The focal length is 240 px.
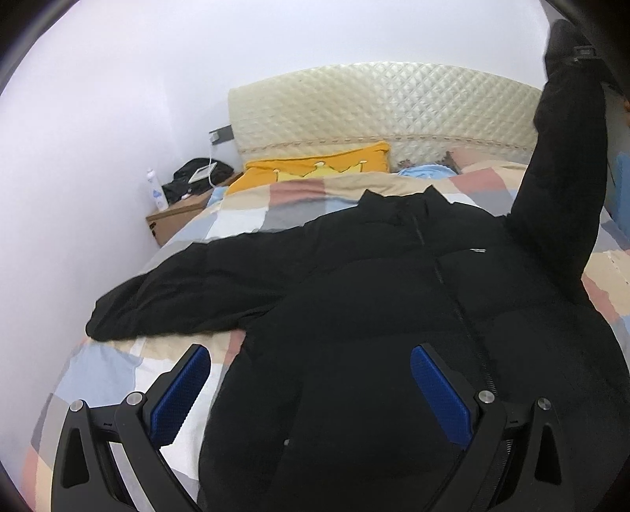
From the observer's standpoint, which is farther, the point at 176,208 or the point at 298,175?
the point at 176,208

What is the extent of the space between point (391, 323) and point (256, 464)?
0.719 ft

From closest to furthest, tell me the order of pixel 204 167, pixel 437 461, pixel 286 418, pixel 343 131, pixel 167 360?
pixel 437 461 → pixel 286 418 → pixel 167 360 → pixel 343 131 → pixel 204 167

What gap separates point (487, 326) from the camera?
238 millimetres

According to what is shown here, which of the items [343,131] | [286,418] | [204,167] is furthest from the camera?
[204,167]

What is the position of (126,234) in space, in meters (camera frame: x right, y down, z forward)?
(-0.887, -0.196, 0.900)

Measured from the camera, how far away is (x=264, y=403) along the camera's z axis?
0.725 ft

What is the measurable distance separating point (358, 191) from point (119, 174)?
109.6 cm

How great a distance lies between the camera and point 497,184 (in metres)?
0.58

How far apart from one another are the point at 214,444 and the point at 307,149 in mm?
1080

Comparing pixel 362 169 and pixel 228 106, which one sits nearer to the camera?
pixel 362 169

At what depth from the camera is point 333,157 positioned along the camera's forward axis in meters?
0.88

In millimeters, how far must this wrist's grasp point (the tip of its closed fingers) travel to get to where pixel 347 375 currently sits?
135

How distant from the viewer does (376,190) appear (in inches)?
26.96

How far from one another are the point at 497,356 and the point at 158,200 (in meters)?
1.29

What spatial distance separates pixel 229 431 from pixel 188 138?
1496mm

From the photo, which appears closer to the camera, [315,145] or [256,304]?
[256,304]

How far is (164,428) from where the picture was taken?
0.200ft

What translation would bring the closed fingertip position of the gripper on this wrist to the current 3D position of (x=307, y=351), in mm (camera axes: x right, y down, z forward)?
(-4, 55, 146)

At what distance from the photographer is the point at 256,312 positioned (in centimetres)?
34.4

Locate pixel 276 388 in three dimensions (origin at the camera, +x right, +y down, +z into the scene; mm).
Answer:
(-37, 122, 237)

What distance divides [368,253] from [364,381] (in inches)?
9.32

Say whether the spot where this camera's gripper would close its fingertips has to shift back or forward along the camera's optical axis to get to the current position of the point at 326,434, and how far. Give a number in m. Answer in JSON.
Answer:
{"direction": "forward", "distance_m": 0.059}

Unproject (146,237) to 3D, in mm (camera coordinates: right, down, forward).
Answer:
(-848, -195, 1029)

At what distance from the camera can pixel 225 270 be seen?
15.49 inches

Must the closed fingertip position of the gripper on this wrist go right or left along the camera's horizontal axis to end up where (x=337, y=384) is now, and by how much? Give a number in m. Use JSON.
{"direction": "right", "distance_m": 0.028}

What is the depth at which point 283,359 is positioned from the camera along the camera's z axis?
27.3 centimetres
